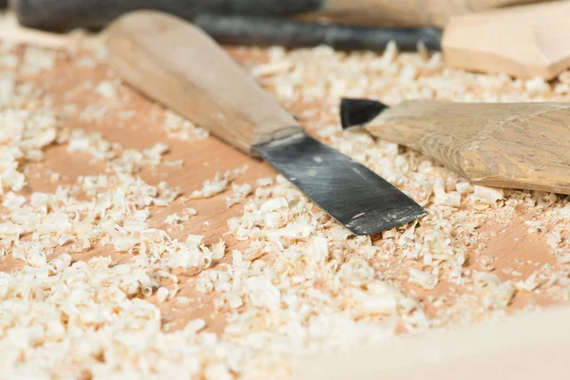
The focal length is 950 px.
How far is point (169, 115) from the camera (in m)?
0.468
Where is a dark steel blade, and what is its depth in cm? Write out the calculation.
Position in the image: (341, 184)
Endpoints: (259, 144), (411, 220)
Size in the image = √((411 - 259)² + (220 - 144)²) = 170 px
Real size ≈ 6.8 cm
Distance from the camera = focal length · real size / size in the image = 950 · 6.8 / 170 = 38.0 cm
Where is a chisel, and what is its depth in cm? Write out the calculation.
Position in the image: (247, 119)
Endpoints: (113, 22), (398, 224)
Size in the image = √((398 - 113)² + (224 - 22)²) = 349 px
Real size ≈ 15.9 cm
Distance from the camera = focal length · real size / size in the image = 950 · 15.9 / 349 = 43.3 cm
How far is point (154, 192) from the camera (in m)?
0.403
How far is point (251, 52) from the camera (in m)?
0.533
